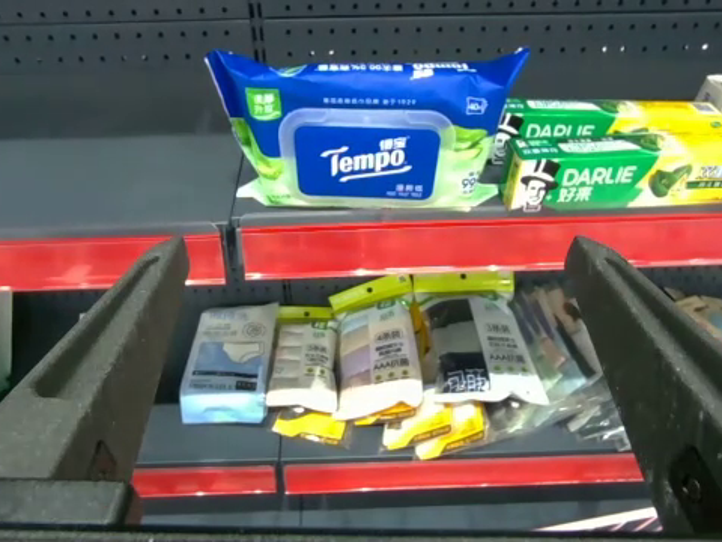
What is the depth value of the blue wipes pack located at <369, 128>?
~31.6 centimetres
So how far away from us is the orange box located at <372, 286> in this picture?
not in this picture
How far back from the lens is point <343, 509>?
~73.5 centimetres
